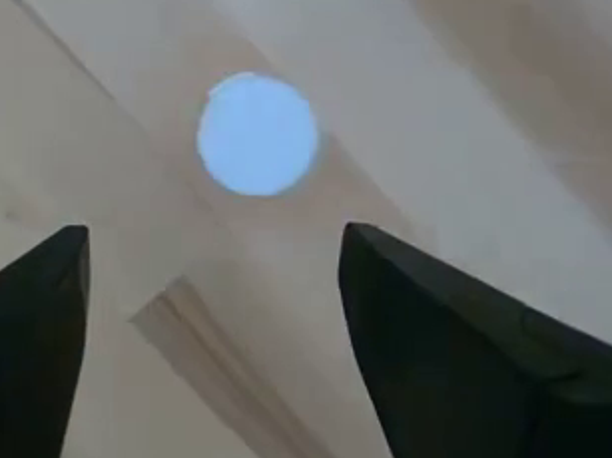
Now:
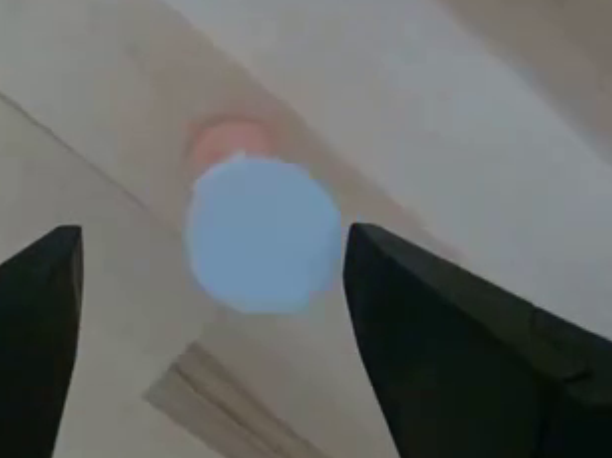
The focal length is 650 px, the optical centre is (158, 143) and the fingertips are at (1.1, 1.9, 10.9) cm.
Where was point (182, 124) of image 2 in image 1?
[200, 85]
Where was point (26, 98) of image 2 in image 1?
[77, 46]
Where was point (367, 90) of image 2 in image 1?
[358, 80]
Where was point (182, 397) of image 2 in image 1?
[170, 330]
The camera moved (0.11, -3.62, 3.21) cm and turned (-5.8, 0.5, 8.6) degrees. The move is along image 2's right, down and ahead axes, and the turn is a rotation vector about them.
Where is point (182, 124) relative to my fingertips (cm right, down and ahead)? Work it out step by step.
In image 1: (200, 85)
Lens distortion: small
Without the rotation = (200, 85) rotated by (5.8, -0.5, -8.6) degrees = (181, 13)
Disparity in y = 13 - 124 = -111 px
Pixels from centre = 13 - 143 = -130 px
Depth = (focal length * move down - pixels from centre * move ahead) / disparity = (650 * (-3.62) - (-130) * 3.21) / (-111) = (-2353 - (-417.3)) / (-111) = -1935.7 / (-111) = 17.4 cm
Right of the camera = (x - centre x) * depth / focal length = (182 - 158) * 17.4 / 650 = 0.6 cm
Down from the camera = (y - centre y) * depth / focal length = (124 - 143) * 17.4 / 650 = -0.5 cm
From the fingertips = (right, down, depth) - fingertips = (0.6, -0.5, 17.4) - (1.1, 1.9, 10.9) = (-0.5, -2.4, 6.5) cm
Between the fingers? no
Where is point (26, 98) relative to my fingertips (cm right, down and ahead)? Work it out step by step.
In image 1: (77, 46)
Lens distortion: small
Without the rotation = (77, 46) rotated by (5.8, -0.5, -8.6) degrees = (51, -8)
Disparity in y = -8 - 98 = -106 px
Pixels from centre = -8 - 143 = -151 px
Depth = (focal length * move down - pixels from centre * move ahead) / disparity = (650 * (-3.62) - (-151) * 3.21) / (-106) = (-2353 - (-484.71)) / (-106) = -1868.29 / (-106) = 17.6 cm
Right of the camera = (x - centre x) * depth / focal length = (26 - 158) * 17.6 / 650 = -3.6 cm
Down from the camera = (y - centre y) * depth / focal length = (98 - 143) * 17.6 / 650 = -1.2 cm
From the fingertips = (right, down, depth) - fingertips = (-3.6, -1.2, 17.6) - (1.1, 1.9, 10.9) = (-4.7, -3.1, 6.7) cm
Between the fingers? no
